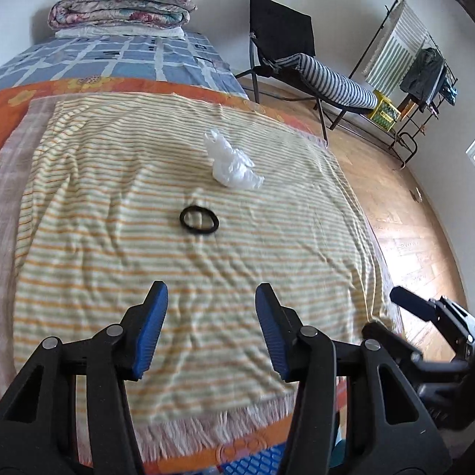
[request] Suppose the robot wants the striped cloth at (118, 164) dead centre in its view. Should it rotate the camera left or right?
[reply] left
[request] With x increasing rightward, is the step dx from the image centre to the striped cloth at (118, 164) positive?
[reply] no
